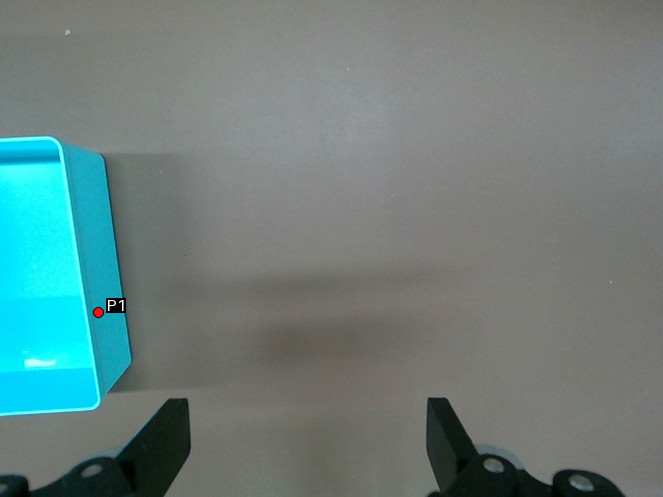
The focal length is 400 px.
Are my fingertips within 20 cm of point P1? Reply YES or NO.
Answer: NO
